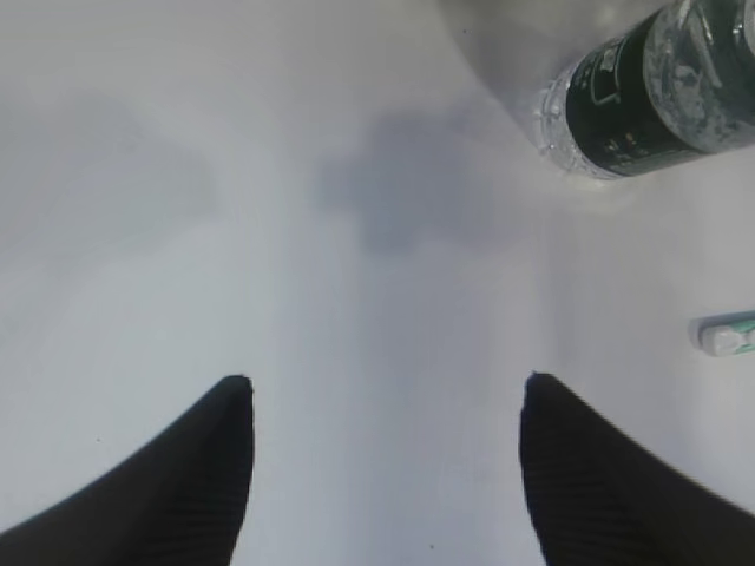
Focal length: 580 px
Lining up the fingers on the bottle near (662, 97) means moving them 0.095 m right and 0.054 m up.
Along the gripper's pointing direction, the bottle near (662, 97) lies ahead of the fingertips by 0.108 m.
